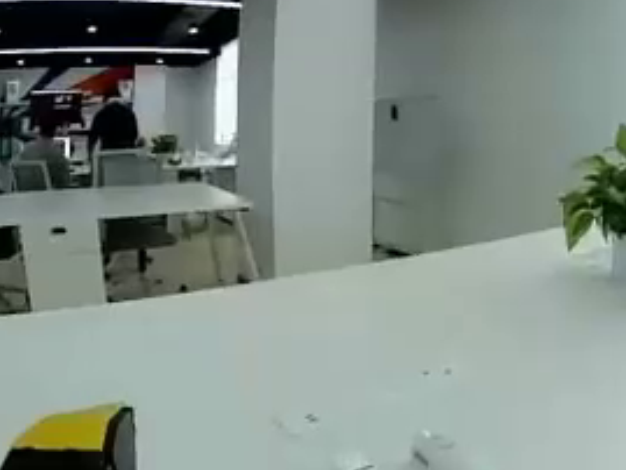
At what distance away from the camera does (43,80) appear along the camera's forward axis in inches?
208.14

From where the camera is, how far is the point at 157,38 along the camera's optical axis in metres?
5.848

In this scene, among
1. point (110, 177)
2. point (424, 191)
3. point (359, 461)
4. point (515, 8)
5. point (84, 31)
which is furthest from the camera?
point (84, 31)

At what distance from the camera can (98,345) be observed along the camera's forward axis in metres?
0.809

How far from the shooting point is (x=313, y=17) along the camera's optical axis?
106.55 inches

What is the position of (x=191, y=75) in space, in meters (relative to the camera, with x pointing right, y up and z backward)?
(-1.636, 2.019, -6.067)

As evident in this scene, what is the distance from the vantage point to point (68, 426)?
9.7cm

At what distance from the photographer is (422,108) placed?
3443 mm

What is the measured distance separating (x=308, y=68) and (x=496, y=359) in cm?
237.3

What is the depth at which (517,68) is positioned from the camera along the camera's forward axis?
9.071 ft

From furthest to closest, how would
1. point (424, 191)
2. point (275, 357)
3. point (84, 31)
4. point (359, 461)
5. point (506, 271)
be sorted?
1. point (84, 31)
2. point (424, 191)
3. point (506, 271)
4. point (275, 357)
5. point (359, 461)

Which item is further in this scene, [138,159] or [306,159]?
[138,159]

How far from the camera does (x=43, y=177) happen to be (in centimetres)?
355.9

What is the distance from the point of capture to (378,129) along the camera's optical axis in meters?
3.735

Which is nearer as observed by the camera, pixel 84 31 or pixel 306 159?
pixel 306 159

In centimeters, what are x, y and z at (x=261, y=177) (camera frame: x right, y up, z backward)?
(-31.1, 33.6, -294.1)

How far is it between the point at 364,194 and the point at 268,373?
2455 mm

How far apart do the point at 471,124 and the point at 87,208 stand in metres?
2.465

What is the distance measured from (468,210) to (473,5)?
57.27 inches

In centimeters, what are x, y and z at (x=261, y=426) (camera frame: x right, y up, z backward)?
(-7.1, -24.2, -58.9)

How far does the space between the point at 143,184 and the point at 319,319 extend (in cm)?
276.7

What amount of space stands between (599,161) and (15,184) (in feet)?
13.089
